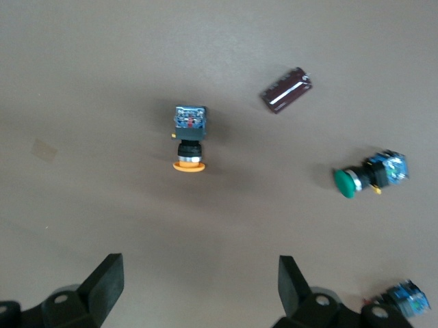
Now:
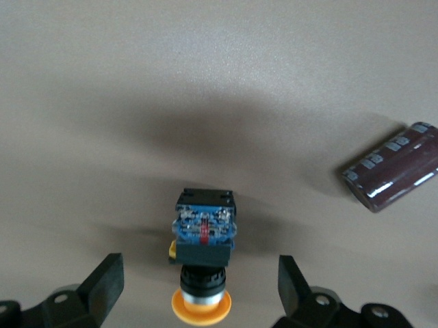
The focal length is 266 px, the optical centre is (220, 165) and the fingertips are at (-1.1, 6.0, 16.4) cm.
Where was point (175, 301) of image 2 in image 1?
[175, 164]
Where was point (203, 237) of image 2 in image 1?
[189, 123]
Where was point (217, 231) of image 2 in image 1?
[196, 120]
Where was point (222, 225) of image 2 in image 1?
[199, 118]
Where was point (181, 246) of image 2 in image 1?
[178, 128]
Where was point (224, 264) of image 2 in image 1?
[200, 138]
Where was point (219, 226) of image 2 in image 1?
[197, 118]
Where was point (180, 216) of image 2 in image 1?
[177, 113]
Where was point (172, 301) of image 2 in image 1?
[173, 164]
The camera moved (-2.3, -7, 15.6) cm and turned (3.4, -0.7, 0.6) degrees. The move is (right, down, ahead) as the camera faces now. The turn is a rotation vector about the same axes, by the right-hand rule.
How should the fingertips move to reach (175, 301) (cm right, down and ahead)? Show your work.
Same point in image 1: (175, 164)
Lens distortion: small
With the camera's turn undone = (175, 164) rotated by (-3.4, 0.7, -0.6) degrees = (178, 180)
Shift in y = 180 − 301 = -121 px
Pixels from centre = 180 − 165 = 15 px
Depth = (focal length × move down − pixels from centre × move ahead) / shift = (266 × (-7) − 15 × 15.6) / (-121) = (-1862 − 234) / (-121) = -2096 / (-121) = 17.3 cm
Right of the camera ≈ -3.0 cm
Down from the camera ≈ 9.0 cm
From the fingertips = (right, down, depth) − fingertips = (-3.0, 9.0, 17.3) − (-1.1, 6.0, 16.4) = (-1.9, 3.0, 0.9) cm
Between the fingers? no
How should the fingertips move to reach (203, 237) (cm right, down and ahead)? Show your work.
Same point in image 1: (189, 123)
Lens distortion: small
With the camera's turn undone = (189, 123) rotated by (-3.4, 0.7, -0.6) degrees = (192, 139)
Shift in y = 139 − 237 = -98 px
Pixels from centre = 139 − 165 = -26 px
Depth = (focal length × move down − pixels from centre × move ahead) / shift = (266 × (-7) − (-26) × 15.6) / (-98) = (-1862 − (-405.6)) / (-98) = -1456.4 / (-98) = 14.9 cm
Right of the camera = (x − centre x) × depth / focal length = (203 − 220) × 14.9 / 266 = -1.0 cm
Down from the camera = (y − centre y) × depth / focal length = (237 − 165) × 14.9 / 266 = 4.0 cm
From the fingertips = (right, down, depth) − fingertips = (-1.0, 4.0, 14.9) − (-1.1, 6.0, 16.4) = (0.1, -2.0, -1.5) cm
Between the fingers? no
